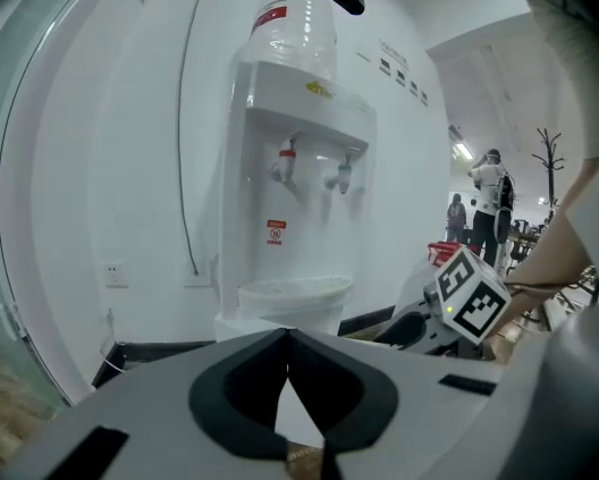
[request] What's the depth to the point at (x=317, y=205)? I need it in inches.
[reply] Approximately 13.2 in.
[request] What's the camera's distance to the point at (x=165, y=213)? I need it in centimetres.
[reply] Looks like 41.1 cm.
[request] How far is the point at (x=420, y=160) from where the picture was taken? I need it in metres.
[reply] About 0.883 m.
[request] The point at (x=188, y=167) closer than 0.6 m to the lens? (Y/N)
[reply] Y.
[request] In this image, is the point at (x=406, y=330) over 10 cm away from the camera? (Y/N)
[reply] Y.
